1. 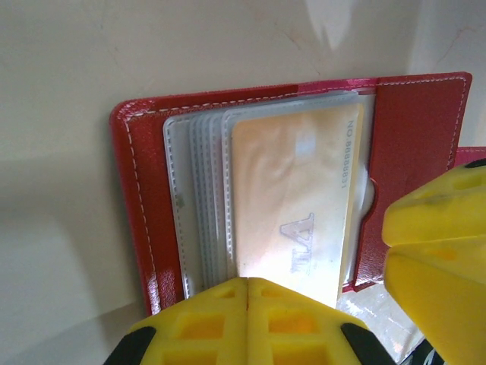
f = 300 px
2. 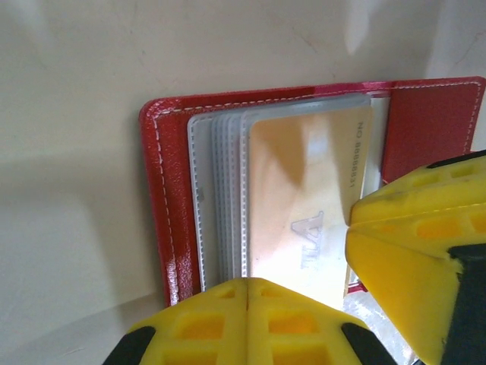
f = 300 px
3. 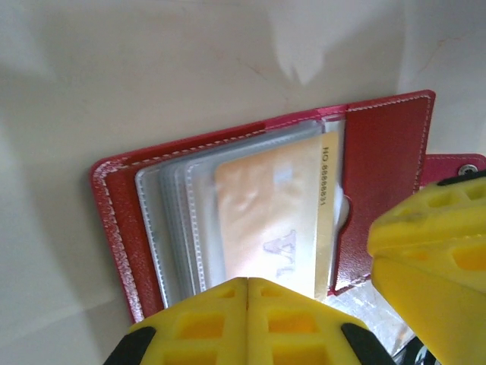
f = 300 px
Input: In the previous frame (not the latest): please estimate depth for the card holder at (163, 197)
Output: 7.8 cm.
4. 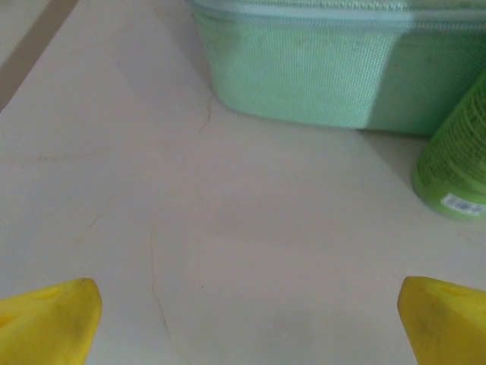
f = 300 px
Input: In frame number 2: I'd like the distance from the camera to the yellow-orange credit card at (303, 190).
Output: 9.6 cm.
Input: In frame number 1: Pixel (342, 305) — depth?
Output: 16.7 cm.
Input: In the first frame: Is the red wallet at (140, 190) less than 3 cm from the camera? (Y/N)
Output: N.
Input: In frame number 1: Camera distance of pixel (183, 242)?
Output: 8.1 cm.
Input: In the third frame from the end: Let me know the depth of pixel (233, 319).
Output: 6.7 cm.
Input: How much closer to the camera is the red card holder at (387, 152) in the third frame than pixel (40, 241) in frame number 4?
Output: 5.0 cm.
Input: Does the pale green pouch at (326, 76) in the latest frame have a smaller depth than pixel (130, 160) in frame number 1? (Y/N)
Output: N.
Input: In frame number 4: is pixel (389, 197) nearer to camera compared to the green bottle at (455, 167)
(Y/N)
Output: N.
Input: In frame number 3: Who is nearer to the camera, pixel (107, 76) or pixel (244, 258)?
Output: Pixel (107, 76).
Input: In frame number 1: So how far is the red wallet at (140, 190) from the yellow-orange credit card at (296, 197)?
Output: 4.8 cm.
